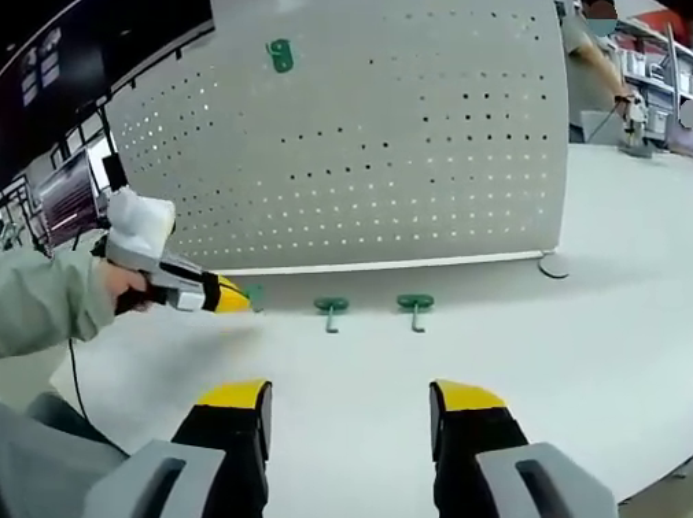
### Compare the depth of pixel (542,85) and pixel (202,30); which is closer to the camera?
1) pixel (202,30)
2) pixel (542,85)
2

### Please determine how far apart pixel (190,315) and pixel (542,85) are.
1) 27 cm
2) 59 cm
2

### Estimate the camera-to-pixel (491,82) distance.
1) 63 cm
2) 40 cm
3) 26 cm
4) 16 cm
3

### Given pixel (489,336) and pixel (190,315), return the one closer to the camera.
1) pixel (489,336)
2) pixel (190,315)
1

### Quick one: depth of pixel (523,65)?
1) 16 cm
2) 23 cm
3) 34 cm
2

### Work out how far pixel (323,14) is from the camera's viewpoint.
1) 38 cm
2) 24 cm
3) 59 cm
2

